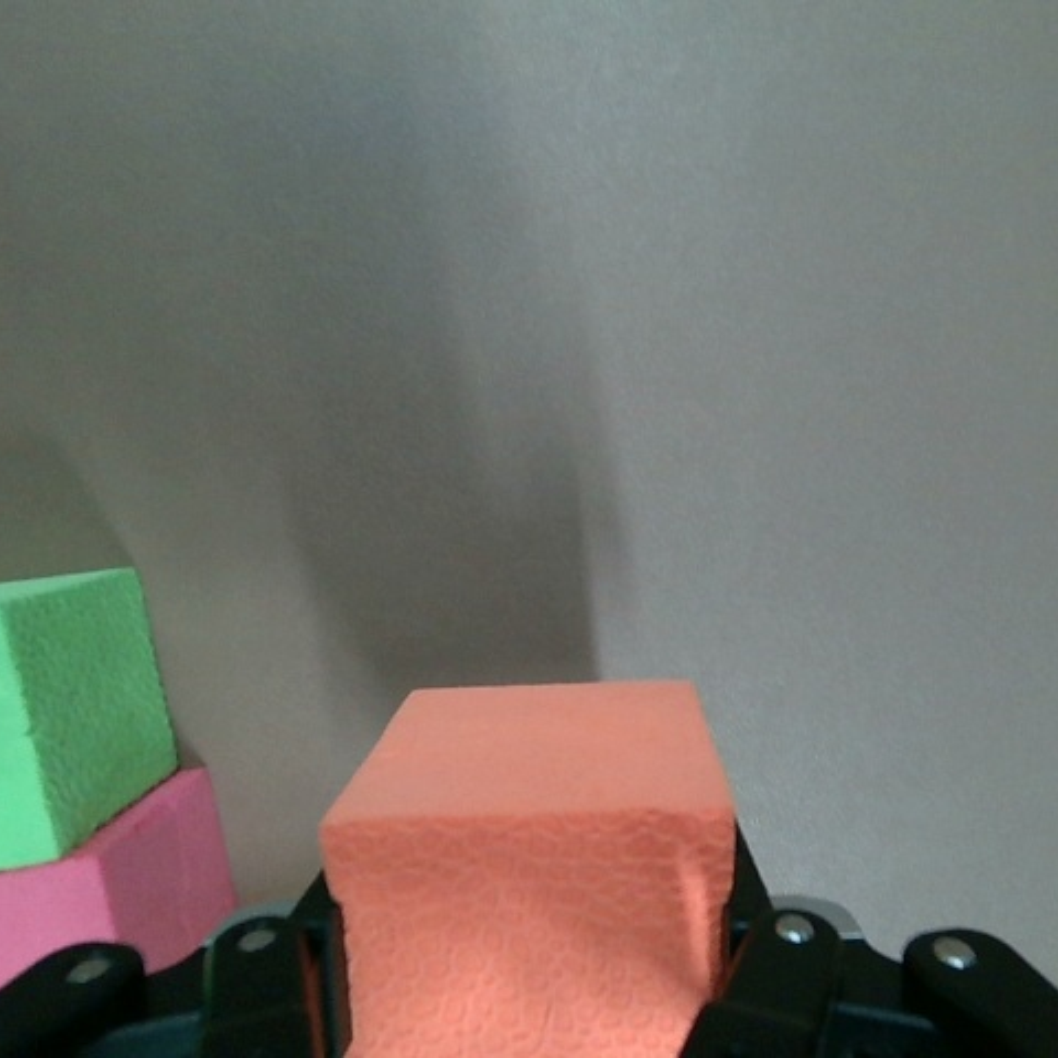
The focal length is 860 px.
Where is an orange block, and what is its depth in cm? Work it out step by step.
Position in the image: (527, 843)
Edge pixels: (327, 869), (730, 869)
Size in pixels = 730 - 327 = 403 px
True size ≈ 5.7 cm
Distance from the camera = focal length · true size / size in pixels = 860 · 5.7 / 403 = 12.2 cm
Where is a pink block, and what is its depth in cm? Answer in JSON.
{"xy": [146, 887], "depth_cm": 20.4}
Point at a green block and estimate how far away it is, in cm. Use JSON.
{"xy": [34, 732], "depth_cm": 18.5}
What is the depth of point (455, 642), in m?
0.249
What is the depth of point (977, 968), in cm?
10.1
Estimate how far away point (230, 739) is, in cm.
24.7
